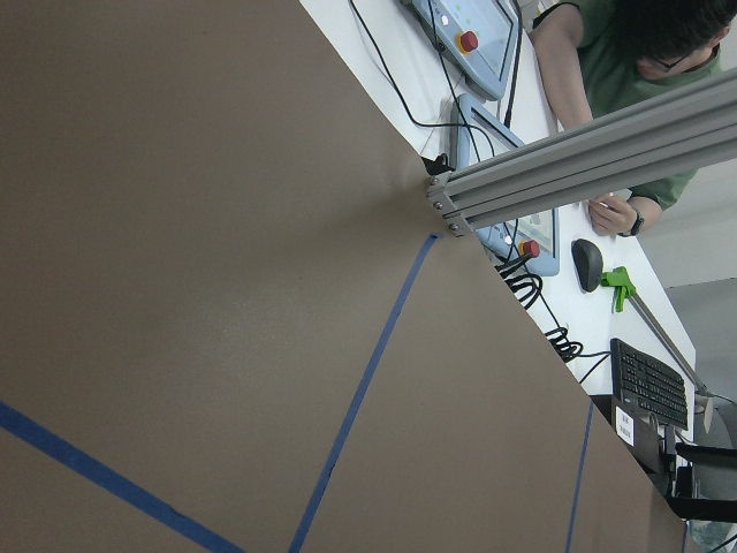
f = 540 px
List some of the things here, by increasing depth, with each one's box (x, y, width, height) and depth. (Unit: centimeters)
1. blue tape strip: [0, 401, 245, 152]; 27.5 cm
2. aluminum extrusion beam: [427, 69, 310, 166]; 40.3 cm
3. black computer mouse: [571, 238, 32, 53]; 105.6 cm
4. black keyboard: [610, 339, 77, 91]; 118.2 cm
5. green bar clamp: [601, 266, 36, 46]; 118.2 cm

